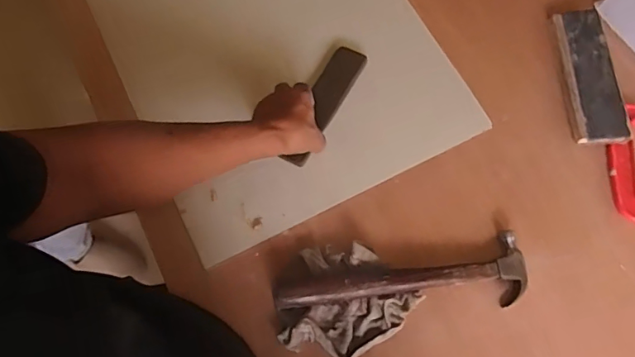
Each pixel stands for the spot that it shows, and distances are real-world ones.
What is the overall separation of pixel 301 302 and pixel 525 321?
29.0 centimetres

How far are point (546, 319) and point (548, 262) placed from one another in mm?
75

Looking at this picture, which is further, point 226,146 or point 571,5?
point 571,5

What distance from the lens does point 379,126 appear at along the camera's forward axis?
2.401 ft

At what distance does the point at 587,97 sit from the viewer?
2.335ft

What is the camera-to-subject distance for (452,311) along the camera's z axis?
637 mm

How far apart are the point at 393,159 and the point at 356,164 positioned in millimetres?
53

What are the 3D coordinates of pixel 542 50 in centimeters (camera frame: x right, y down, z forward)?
(34.4, -19.5, 74.9)

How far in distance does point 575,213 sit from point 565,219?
0.02 m

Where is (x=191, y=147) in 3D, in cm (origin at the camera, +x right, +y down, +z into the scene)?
(-12.6, -3.1, 48.9)

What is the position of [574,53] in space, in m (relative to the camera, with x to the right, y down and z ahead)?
(0.384, -0.187, 0.735)

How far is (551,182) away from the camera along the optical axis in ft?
2.29

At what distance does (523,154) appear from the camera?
0.71 meters

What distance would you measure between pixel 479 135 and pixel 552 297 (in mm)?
241

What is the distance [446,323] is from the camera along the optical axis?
63.6cm

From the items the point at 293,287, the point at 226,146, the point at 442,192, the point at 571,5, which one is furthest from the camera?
the point at 571,5

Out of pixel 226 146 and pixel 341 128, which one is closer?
pixel 226 146

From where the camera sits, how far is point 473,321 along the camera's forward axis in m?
0.63

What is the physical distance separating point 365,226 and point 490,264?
16.9 centimetres

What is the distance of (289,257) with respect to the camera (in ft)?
2.10

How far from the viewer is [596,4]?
2.578ft

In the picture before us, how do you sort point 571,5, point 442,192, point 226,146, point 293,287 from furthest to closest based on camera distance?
point 571,5 → point 442,192 → point 293,287 → point 226,146

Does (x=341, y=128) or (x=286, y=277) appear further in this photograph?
(x=341, y=128)
